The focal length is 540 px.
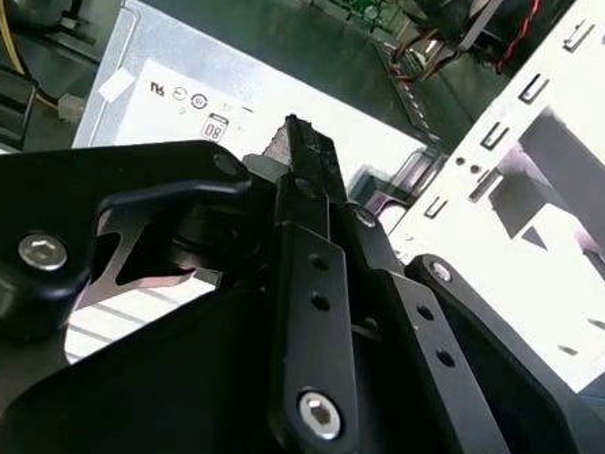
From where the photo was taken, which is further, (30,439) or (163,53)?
(163,53)

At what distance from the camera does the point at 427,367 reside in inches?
3.31

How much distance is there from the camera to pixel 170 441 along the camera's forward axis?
63 millimetres

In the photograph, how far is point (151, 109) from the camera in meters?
0.212

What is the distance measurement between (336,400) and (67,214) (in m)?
0.048

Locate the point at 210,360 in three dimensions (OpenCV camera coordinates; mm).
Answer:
(-13, 19, 76)

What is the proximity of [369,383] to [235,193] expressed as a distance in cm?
4.5

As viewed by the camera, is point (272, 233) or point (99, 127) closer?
point (272, 233)

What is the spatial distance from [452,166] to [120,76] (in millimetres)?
136

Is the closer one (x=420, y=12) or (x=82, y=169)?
(x=82, y=169)

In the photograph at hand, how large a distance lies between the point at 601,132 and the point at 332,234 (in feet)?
1.130

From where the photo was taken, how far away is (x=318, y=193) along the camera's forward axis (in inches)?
5.01

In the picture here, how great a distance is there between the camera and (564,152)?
0.361 meters

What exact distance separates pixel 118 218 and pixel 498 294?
45.3cm

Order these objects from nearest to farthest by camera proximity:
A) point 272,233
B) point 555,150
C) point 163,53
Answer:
point 272,233, point 163,53, point 555,150

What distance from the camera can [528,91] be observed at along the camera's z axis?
19.7cm

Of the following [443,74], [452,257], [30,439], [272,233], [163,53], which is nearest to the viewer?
[30,439]

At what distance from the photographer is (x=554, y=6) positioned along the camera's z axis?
0.186 meters

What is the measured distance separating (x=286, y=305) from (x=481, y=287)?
0.437 meters

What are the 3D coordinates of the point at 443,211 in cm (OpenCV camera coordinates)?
(5.9, -0.7, 22.9)

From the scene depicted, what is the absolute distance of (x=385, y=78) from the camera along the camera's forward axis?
276 millimetres

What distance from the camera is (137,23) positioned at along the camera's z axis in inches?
7.54

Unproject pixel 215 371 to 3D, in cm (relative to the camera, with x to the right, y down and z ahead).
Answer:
(-1.2, 2.0, 7.5)
